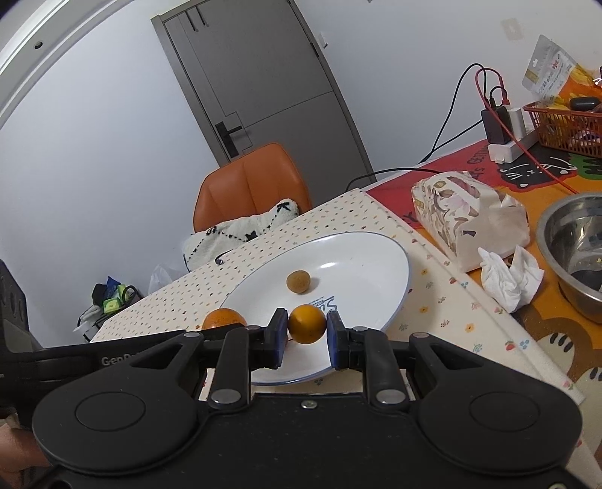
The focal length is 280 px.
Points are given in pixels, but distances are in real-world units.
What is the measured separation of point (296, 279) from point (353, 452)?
10.59 inches

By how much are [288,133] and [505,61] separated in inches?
53.11

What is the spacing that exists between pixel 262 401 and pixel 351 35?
1435mm

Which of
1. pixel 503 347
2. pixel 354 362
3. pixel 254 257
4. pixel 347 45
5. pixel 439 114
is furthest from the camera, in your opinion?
pixel 347 45

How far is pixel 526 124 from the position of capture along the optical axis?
39.0 cm

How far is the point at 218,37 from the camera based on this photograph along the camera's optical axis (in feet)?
4.269

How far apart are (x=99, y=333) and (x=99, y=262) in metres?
1.540

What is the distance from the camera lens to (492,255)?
0.605ft

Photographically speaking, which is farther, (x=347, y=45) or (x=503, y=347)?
(x=347, y=45)

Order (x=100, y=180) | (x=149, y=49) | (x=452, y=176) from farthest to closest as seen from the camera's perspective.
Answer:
(x=100, y=180) > (x=149, y=49) > (x=452, y=176)

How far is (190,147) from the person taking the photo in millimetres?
1541

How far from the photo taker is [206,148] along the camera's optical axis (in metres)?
1.566

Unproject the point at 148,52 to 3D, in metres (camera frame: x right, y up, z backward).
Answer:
(-1.025, 1.244, -1.238)

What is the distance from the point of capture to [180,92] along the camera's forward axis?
1399 mm

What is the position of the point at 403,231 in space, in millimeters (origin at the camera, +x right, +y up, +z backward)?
(118, 22, -339)

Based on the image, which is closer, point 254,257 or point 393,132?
point 254,257

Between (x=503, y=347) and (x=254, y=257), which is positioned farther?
(x=254, y=257)

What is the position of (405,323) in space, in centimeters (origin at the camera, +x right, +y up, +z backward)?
(8.0, -6.3, -21.8)

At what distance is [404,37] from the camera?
740mm

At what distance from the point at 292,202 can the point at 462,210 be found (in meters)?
0.667

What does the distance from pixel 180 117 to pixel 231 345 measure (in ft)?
5.849

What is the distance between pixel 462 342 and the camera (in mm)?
174

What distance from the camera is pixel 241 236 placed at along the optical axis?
35.40 inches
